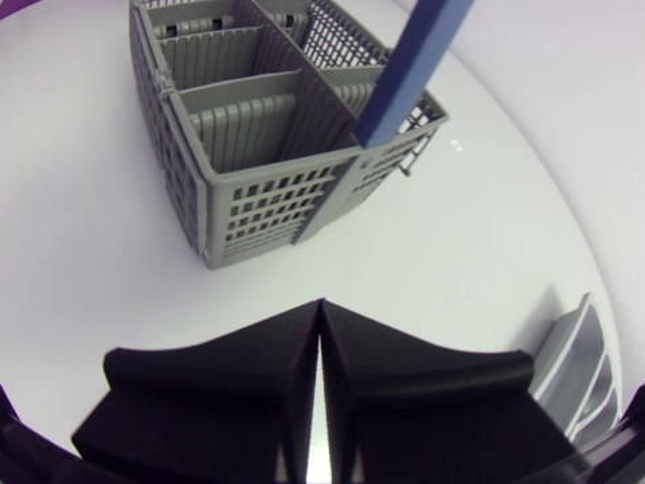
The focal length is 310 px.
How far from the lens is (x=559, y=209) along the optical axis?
0.431 metres

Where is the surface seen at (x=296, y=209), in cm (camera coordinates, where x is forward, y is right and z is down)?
(16.1, -1.4, -1.7)

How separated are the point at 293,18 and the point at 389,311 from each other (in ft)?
0.843

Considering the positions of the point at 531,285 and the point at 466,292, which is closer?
the point at 466,292

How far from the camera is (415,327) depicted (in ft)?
0.781

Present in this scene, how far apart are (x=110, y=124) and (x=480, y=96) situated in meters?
0.586

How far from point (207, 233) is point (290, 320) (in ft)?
0.278

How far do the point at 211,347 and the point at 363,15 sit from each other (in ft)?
1.990

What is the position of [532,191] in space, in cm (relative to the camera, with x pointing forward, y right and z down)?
(40.7, 34.2, -7.8)

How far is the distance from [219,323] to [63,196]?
0.161m

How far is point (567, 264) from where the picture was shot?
1.234ft

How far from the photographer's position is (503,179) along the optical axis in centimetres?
38.0

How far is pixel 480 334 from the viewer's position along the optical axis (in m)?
0.259

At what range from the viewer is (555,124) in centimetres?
43.2

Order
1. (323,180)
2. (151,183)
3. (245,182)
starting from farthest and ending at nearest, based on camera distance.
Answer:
(151,183)
(323,180)
(245,182)

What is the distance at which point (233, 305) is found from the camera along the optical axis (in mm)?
197

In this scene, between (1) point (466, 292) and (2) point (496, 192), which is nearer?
(1) point (466, 292)

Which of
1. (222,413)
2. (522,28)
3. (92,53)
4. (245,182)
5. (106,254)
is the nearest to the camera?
(222,413)

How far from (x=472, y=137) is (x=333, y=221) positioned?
0.291 m

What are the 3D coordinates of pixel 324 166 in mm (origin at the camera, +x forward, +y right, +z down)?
(130, 1, -33)

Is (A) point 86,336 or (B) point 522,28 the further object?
(B) point 522,28

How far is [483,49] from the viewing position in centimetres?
47.9

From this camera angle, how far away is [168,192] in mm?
197
